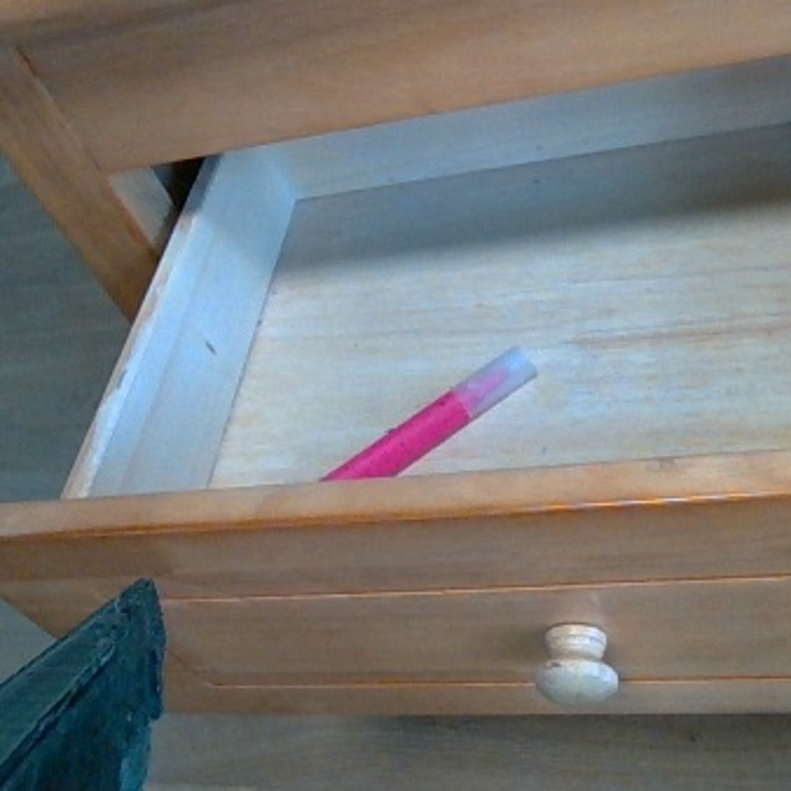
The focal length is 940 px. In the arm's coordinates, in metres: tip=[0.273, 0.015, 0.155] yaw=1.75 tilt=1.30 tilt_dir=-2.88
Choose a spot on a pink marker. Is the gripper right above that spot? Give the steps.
Pink marker: pixel (429, 417)
Where the gripper would land: below the image
Gap right in the image ≈ -0.073 m
Gap up in the image ≈ 0.212 m
Image right, in the arm's axes = (cos(yaw), sin(yaw)) = (cos(1.75), sin(1.75)) = (-0.178, 0.984)
Image up, in the arm's axes = (-sin(yaw), cos(yaw)) = (-0.984, -0.178)
Move = gap right × image right + gap up × image up = -0.073 × (-0.178, 0.984) + 0.212 × (-0.984, -0.178) = (-0.196, -0.110) m
Goal = tip + move = (0.273, 0.015) + (-0.196, -0.110) = (0.077, -0.095) m
Distance to move = √((-0.196)² + (-0.110)²) = 0.225 m
Lined up (within 0.02 m)? 0.225 ≥ 0.02, so no
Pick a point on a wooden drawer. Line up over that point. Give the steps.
Wooden drawer: pixel (637, 607)
Where the gripper would land: below the image
Gap right in the image ≈ 0.002 m
Gap up in the image ≈ 0.089 m
Image right, in the arm's axes = (cos(yaw), sin(yaw)) = (cos(1.75), sin(1.75)) = (-0.178, 0.984)
Image up, in the arm's axes = (-sin(yaw), cos(yaw)) = (-0.984, -0.178)
Move = gap right × image right + gap up × image up = 0.002 × (-0.178, 0.984) + 0.089 × (-0.984, -0.178) = (-0.088, -0.014) m
Goal = tip + move = (0.273, 0.015) + (-0.088, -0.014) = (0.185, 0.001) m
Distance to move = √((-0.088)² + (-0.014)²) = 0.089 m
Already lined up (within 0.02 m)? 0.089 ≥ 0.02, so no
